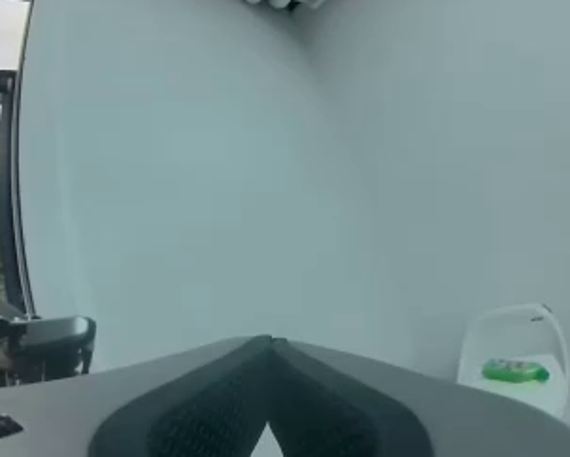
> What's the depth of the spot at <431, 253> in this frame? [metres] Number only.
1.764
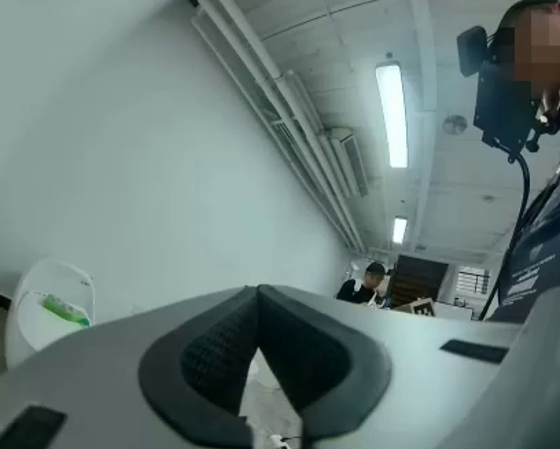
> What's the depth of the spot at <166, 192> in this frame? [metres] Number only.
1.849
